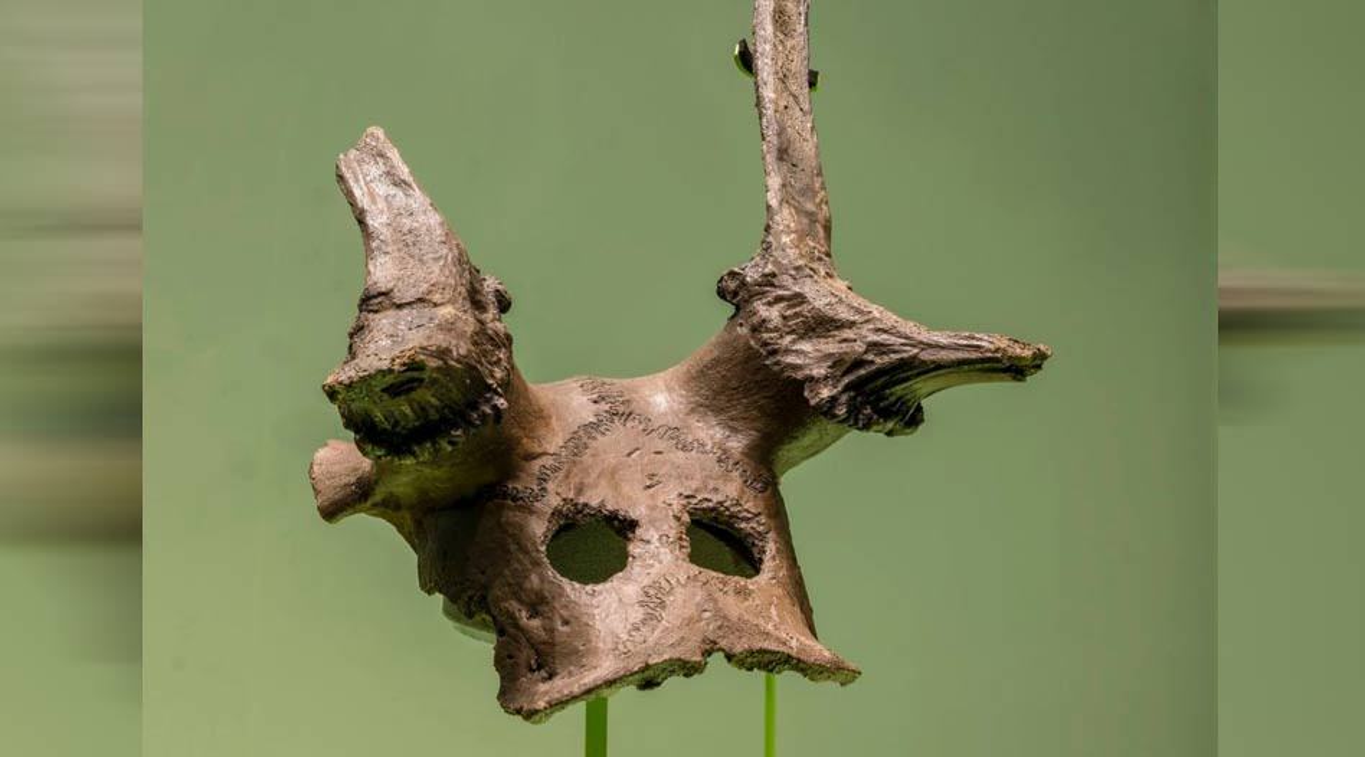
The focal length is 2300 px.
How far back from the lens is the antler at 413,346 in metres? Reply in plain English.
The camera sees the antler at 413,346 at a depth of 0.801m.

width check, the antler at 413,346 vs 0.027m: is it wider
yes

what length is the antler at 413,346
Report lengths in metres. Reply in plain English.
The longest visible dimension of the antler at 413,346 is 0.135m.

